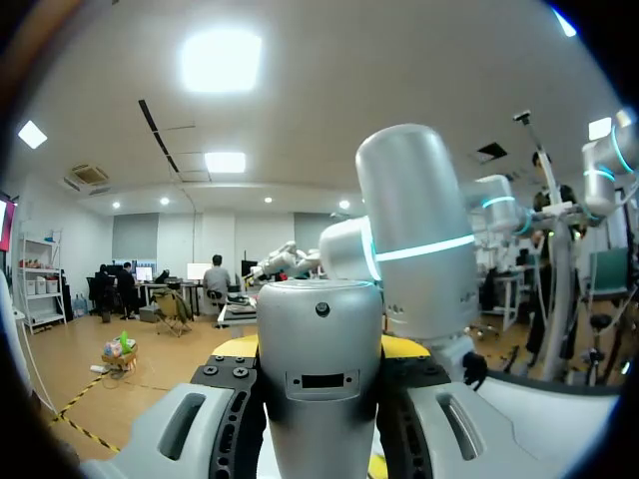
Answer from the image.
Q1. Of the spot at (255, 276) and the spot at (163, 242), which is a longer way from the camera?
A1. the spot at (163, 242)

Q2. Is the camera more than 2m away from the spot at (188, 267)? Answer yes or no.
A2. yes

Q3. What's the distance to the spot at (486, 262) from the camera position (m)? Round it.
A3. approximately 3.0m

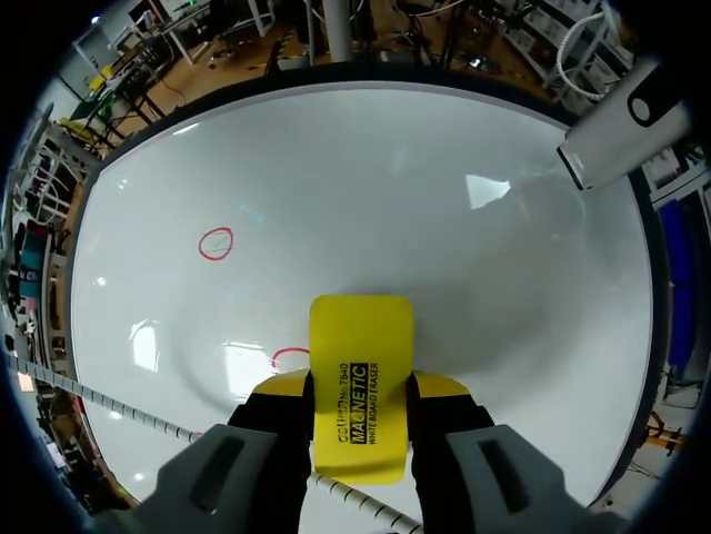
Q4. Of the spot at (223, 152) and the eraser at (361, 379), which is a longer way from the camera?
A4. the spot at (223, 152)

Q5. Is the camera more than 0.085m away from the spot at (249, 122)? Answer yes or no.
A5. yes

Q6. What's the distance to the spot at (339, 417) from the camera position (m)? Round it.
A6. approximately 0.1m

